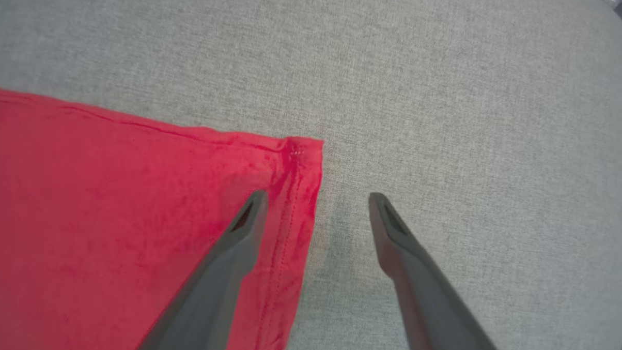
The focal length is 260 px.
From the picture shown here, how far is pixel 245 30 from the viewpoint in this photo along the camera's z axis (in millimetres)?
145

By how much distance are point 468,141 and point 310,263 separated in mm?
127

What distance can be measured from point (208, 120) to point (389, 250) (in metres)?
0.113

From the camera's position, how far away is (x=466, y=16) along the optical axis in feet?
0.570

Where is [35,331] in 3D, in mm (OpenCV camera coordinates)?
(-143, 81, 120)

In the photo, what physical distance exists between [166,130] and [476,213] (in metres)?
0.191

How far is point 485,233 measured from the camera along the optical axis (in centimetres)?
16.2

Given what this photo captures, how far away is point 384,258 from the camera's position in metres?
0.085

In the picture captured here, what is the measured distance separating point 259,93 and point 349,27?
7.1 centimetres

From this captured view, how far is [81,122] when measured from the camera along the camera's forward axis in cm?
12.5

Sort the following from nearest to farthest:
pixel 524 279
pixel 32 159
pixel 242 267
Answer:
pixel 242 267 → pixel 32 159 → pixel 524 279

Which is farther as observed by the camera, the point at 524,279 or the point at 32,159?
the point at 524,279

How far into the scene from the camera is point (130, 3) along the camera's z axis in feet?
0.444

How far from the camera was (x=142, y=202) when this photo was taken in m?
0.128

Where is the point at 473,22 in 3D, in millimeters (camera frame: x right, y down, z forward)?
(115, -107, 174)

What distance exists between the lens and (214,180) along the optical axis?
136mm

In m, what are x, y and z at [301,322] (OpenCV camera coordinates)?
(-0.005, 0.083, 0.142)

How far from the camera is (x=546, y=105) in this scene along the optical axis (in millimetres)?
179

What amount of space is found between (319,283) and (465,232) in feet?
0.321

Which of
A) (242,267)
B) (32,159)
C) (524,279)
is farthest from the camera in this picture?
(524,279)

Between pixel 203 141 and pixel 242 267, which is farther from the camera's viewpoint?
pixel 203 141

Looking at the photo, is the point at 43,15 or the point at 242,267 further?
the point at 43,15
